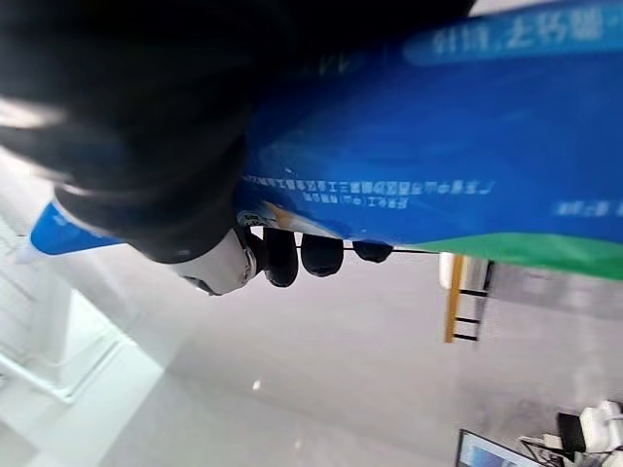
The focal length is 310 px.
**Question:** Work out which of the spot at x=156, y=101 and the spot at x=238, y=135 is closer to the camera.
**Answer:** spot at x=156, y=101

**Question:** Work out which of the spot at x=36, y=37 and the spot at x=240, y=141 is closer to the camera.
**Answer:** spot at x=36, y=37

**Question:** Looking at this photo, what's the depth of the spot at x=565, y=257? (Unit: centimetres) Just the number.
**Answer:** 6.7

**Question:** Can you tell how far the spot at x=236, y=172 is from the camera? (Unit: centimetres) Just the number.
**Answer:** 7.3

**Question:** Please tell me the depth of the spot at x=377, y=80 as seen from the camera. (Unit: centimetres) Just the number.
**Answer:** 6.1

